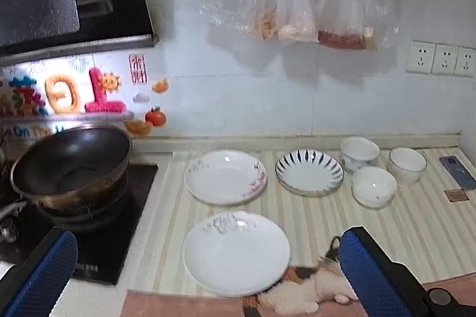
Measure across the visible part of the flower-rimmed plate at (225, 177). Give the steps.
True span ≈ 21.5 cm
Edge pixels: (184, 178), (267, 178)
Apparent span = 267 - 184 = 83 px
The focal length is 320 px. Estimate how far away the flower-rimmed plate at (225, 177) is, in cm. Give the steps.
Distance = focal length * true span / apparent span = 320 * 21.5 / 83 = 82.9 cm
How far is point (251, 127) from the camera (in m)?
0.890
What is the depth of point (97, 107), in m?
0.899
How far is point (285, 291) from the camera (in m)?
0.525
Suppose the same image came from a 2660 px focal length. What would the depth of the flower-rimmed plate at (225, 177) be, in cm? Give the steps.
Distance = focal length * true span / apparent span = 2660 * 21.5 / 83 = 689.0 cm
